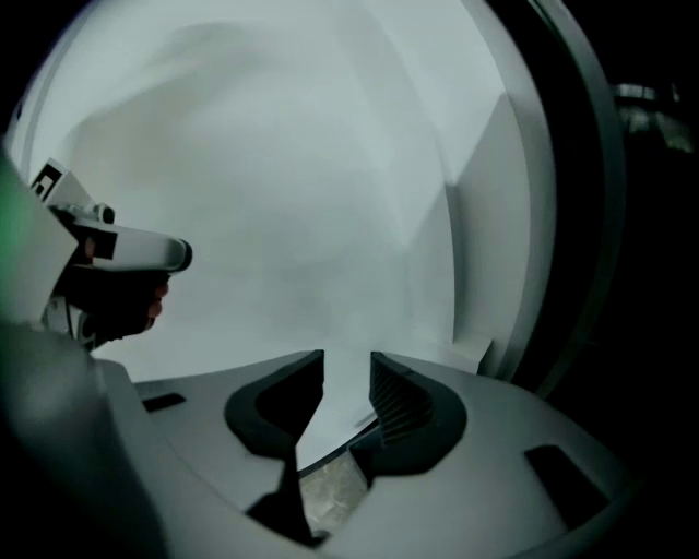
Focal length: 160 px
sensor-to-spot at pixel (240,153) distance (centimeters): 22.9
the spot at pixel (330,363) distance to camera (centimeters): 39.4
distance from camera to the spot at pixel (355,123) (centimeters): 33.7
the spot at pixel (248,133) camera distance (centimeters): 22.6
range the spot at pixel (271,223) to the spot at pixel (248,133) (centimeters): 18.7
d(the spot at pixel (431,282), the spot at pixel (236,237)) (centimeters): 48.1
the spot at pixel (271,223) camera range (centimeters): 28.5
the spot at pixel (236,237) range from camera (centimeters): 25.5
